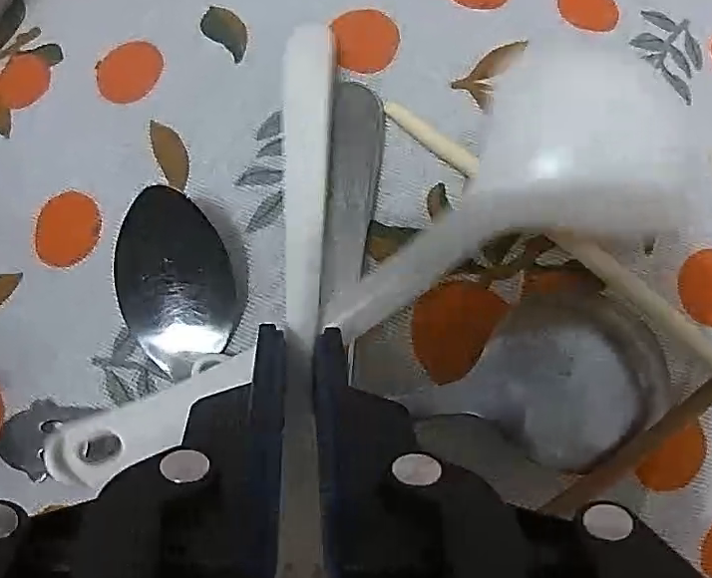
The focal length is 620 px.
The spot at <103, 210> sits 15 centimetres from the camera.
The spot at <664, 452> is at a depth of 13 centimetres.
The spot at <82, 267> is at a depth of 15 centimetres.
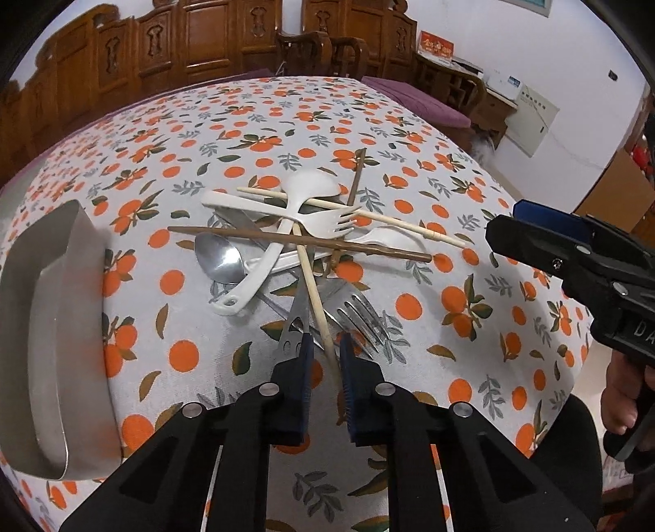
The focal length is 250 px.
The spot at <192, 353> sits 14 centimetres from the camera.
The spot at <160, 147> is at a depth of 25 centimetres.
The spot at <187, 183> is at a depth of 22 centimetres.
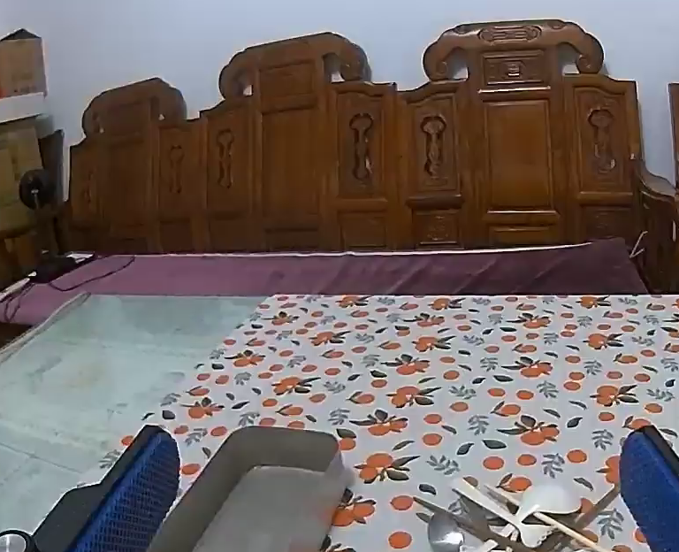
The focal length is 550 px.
The spot at <503, 359> sits 71 centimetres from the camera.
The spot at <392, 257> is at a depth of 151 centimetres.
The spot at <278, 163> is at a depth of 172 centimetres.
